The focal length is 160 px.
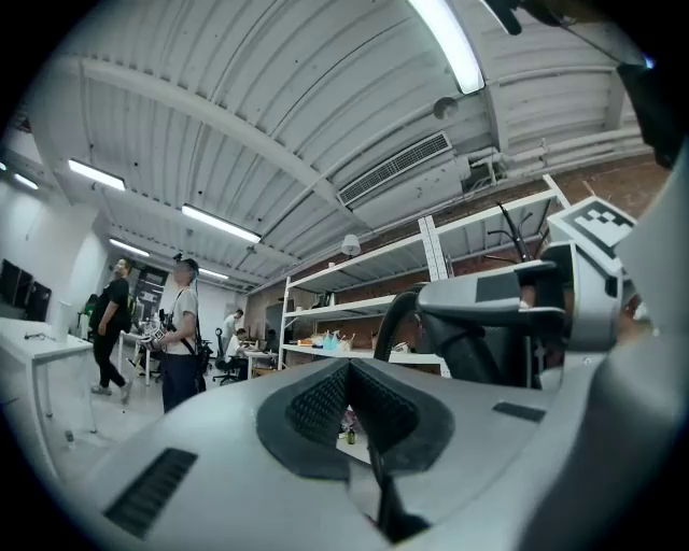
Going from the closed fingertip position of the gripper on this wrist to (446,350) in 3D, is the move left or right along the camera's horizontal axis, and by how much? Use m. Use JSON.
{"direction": "right", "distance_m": 0.068}

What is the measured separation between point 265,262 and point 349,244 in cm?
318.6

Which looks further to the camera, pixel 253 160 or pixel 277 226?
pixel 277 226

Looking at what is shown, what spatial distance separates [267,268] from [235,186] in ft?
9.565

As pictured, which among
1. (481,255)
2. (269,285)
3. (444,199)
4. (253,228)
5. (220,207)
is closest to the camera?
(481,255)

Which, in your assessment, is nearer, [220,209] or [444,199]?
[444,199]

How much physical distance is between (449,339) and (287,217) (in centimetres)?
289.6

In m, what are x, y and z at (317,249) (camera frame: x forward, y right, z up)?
(3.524, -0.713, 0.619)

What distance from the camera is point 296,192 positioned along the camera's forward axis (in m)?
2.069

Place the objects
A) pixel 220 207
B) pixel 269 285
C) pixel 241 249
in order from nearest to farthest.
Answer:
pixel 220 207 → pixel 241 249 → pixel 269 285

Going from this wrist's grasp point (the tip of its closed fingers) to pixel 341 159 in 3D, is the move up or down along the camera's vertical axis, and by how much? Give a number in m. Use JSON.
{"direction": "up", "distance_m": 1.268}

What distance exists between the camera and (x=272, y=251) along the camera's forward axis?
11.329 feet

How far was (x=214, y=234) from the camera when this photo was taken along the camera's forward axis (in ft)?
8.933

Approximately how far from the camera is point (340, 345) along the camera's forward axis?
61.13 inches

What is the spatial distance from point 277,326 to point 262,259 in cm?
188.9

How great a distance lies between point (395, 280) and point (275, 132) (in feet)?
7.100

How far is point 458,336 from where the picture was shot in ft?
0.347

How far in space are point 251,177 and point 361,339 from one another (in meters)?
2.618

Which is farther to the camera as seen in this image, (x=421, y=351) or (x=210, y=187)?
(x=210, y=187)

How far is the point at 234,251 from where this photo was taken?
349.9cm

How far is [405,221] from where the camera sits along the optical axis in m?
1.981

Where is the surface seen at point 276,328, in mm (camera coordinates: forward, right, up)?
(3137, -1522, -1079)

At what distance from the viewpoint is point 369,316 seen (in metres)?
2.079

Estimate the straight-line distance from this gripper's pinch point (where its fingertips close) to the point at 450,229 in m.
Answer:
1.278

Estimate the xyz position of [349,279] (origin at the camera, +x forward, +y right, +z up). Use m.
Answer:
(2.131, 0.000, -0.029)

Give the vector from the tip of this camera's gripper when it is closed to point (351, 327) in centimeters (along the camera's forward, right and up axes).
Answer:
(212.9, 2.3, -66.3)

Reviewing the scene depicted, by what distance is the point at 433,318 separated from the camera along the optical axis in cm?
12.1
